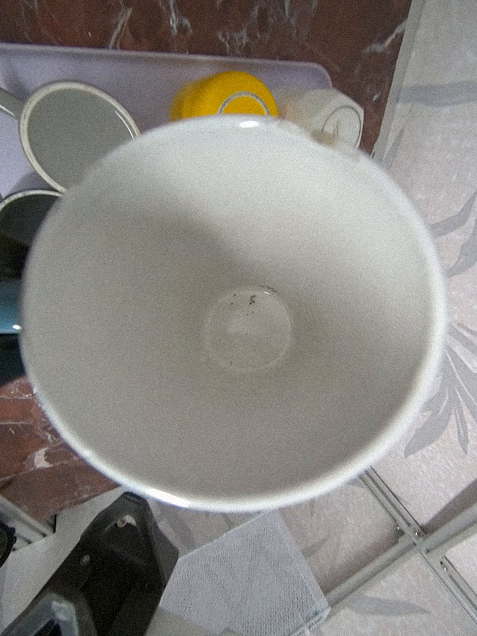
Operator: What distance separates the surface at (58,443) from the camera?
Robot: about 51.2 centimetres
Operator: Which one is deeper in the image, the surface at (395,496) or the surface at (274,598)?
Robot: the surface at (395,496)
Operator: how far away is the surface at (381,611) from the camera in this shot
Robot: about 55.9 centimetres
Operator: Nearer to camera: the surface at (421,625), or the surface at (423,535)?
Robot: the surface at (421,625)
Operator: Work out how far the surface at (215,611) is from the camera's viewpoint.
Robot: about 55.1 centimetres
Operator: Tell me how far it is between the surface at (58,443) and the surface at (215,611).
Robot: about 44.8 centimetres
